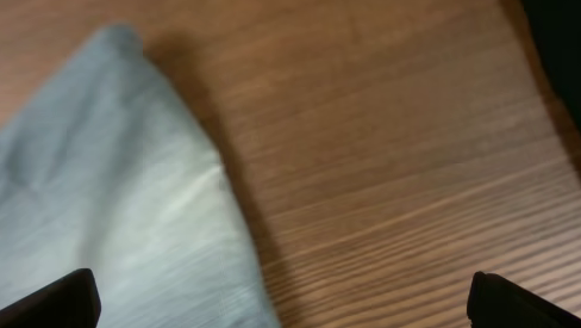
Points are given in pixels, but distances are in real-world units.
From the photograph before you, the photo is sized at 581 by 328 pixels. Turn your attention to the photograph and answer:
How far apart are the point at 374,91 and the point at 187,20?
0.151 metres

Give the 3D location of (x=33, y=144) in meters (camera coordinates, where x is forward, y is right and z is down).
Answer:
(0.246, -0.165, -0.012)

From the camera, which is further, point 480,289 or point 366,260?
point 366,260

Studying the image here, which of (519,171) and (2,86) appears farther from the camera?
(2,86)

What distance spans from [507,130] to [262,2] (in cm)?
20.2

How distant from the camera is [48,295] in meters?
0.077

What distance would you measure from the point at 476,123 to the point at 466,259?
0.318 ft

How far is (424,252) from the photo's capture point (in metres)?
0.277

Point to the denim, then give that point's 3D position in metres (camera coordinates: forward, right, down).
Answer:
(93, 209), at (0.261, -0.133, 0.030)

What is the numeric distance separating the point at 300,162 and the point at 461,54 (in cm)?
14.1

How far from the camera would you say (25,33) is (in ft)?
0.979

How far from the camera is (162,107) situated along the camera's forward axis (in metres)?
0.253

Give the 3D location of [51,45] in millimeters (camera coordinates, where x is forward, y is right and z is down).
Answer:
(297, -187, -92)

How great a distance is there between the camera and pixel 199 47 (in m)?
0.289

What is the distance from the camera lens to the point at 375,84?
280 mm

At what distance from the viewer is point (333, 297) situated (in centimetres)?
28.1

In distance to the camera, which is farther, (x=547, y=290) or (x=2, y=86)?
(x=2, y=86)

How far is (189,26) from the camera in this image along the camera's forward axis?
289 millimetres
